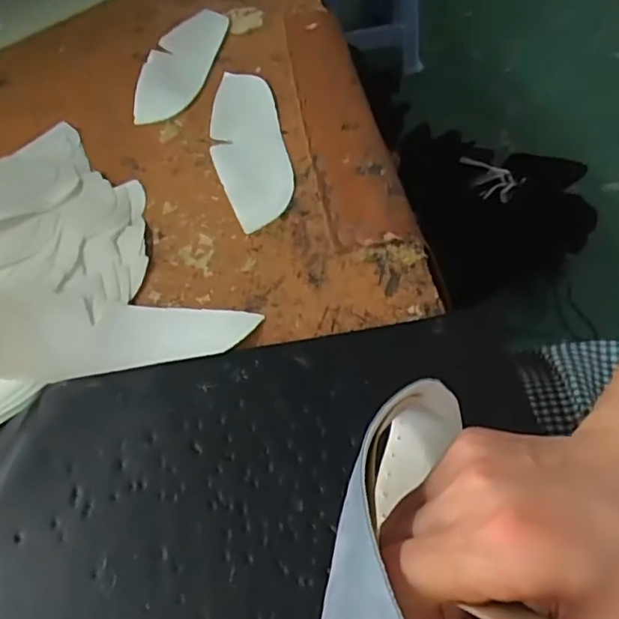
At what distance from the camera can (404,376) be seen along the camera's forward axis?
0.316m

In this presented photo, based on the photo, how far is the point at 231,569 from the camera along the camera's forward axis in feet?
0.843

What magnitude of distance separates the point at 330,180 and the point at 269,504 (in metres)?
0.252

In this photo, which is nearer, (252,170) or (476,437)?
(476,437)

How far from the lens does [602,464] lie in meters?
0.218

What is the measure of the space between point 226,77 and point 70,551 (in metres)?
0.421

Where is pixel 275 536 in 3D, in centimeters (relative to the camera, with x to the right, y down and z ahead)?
(-1.5, 10.2, 26.5)

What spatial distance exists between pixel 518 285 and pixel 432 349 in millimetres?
945

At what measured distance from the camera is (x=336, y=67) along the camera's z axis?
52.7 centimetres

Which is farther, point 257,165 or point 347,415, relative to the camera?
point 257,165

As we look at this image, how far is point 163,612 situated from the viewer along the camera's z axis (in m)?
0.248

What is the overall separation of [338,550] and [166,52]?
48.8 cm

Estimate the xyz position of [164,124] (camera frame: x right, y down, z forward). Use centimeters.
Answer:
(-12.3, -15.7, 50.1)

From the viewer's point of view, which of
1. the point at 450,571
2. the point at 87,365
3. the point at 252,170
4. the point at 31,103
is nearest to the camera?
the point at 450,571

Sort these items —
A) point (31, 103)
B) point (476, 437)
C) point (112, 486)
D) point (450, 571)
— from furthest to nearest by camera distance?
point (31, 103)
point (112, 486)
point (476, 437)
point (450, 571)

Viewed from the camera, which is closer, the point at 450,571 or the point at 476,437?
the point at 450,571

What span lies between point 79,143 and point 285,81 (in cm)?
18.5

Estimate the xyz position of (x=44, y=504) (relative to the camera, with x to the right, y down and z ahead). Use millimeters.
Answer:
(-125, 92, 279)

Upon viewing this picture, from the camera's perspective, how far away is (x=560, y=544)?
185 millimetres

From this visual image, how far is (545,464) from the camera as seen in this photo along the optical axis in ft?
0.703

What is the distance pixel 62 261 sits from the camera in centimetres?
37.4

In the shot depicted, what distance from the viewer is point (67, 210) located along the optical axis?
41.2 cm

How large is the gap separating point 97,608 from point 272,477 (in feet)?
0.301
